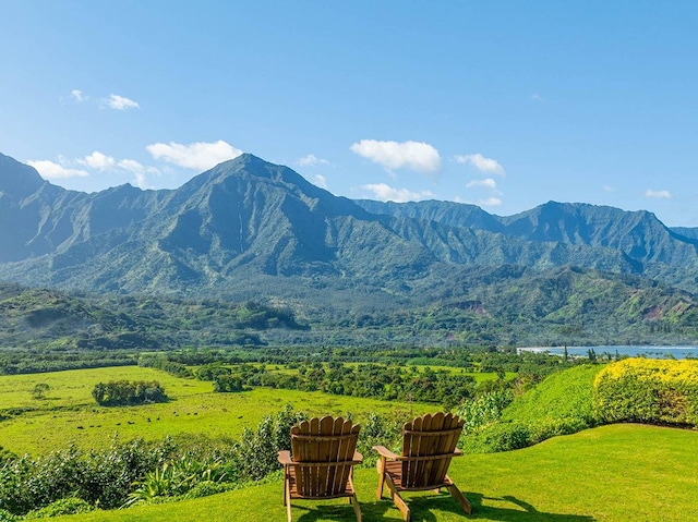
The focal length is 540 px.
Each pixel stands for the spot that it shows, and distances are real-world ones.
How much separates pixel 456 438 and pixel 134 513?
17.2 ft

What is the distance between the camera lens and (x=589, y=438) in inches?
552

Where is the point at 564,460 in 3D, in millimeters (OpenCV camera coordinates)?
(4473, 4144, 11234)

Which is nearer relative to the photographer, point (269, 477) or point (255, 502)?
point (255, 502)

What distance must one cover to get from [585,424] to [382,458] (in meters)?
9.82

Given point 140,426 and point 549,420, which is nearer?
point 549,420

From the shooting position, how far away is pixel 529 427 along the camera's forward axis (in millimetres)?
14867

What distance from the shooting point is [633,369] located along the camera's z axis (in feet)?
50.7

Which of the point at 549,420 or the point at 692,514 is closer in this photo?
the point at 692,514

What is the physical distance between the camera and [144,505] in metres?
10.0

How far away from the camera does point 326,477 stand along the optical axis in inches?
296

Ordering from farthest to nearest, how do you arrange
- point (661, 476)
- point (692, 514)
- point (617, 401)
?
point (617, 401), point (661, 476), point (692, 514)

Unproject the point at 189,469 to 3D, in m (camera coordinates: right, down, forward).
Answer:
(-3.69, 4.82, 12.51)

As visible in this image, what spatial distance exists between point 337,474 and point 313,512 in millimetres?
1125

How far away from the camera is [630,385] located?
1527cm

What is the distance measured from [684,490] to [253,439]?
31.1 metres

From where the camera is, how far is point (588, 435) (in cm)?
1459

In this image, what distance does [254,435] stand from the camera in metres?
37.4

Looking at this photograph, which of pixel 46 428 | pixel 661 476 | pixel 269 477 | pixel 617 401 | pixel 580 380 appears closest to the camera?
pixel 661 476

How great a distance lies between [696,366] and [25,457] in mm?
20303

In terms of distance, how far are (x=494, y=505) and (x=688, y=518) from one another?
8.81ft

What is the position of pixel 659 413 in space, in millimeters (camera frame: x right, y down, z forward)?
(8396, 4132, 14641)

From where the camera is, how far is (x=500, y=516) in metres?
7.98
